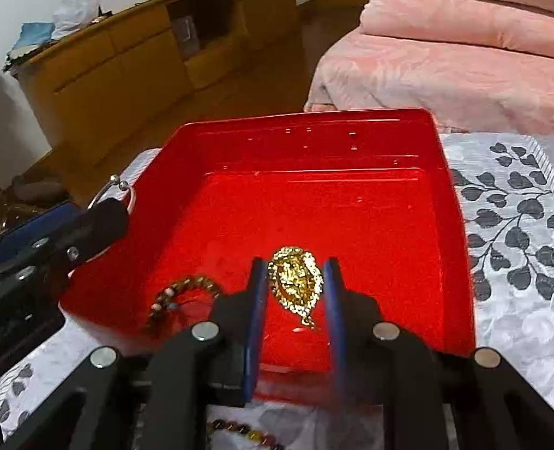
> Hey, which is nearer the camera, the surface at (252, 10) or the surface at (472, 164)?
surface at (472, 164)
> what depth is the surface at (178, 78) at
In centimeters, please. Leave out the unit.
166.3
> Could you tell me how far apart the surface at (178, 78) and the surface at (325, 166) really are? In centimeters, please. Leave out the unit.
164.1
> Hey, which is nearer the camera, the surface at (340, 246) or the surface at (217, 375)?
surface at (217, 375)
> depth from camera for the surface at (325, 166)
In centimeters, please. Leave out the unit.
32.5
